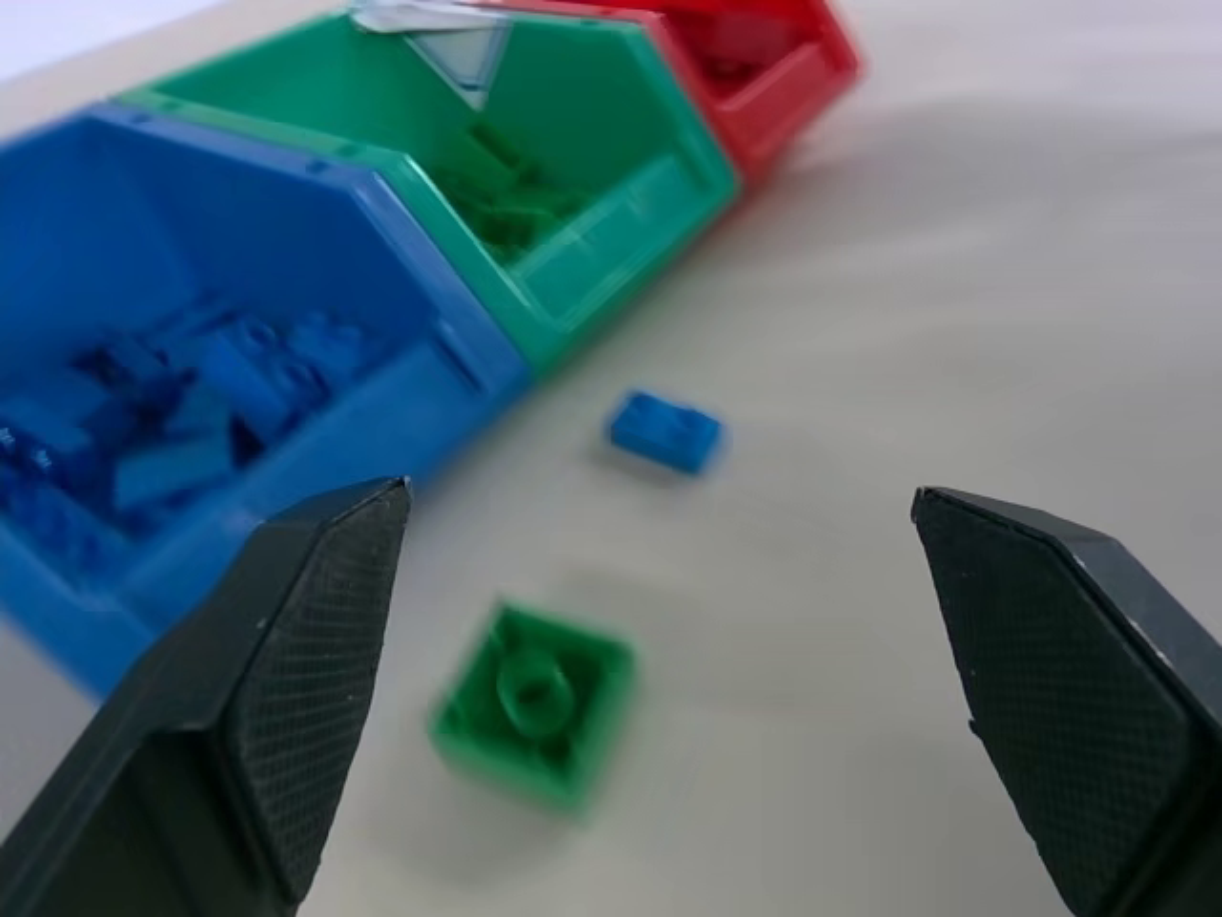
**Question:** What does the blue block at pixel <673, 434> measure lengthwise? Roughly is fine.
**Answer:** close to 3cm

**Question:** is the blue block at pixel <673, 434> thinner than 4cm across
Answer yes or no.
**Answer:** yes

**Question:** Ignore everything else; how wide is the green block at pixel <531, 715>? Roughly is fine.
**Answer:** 3cm

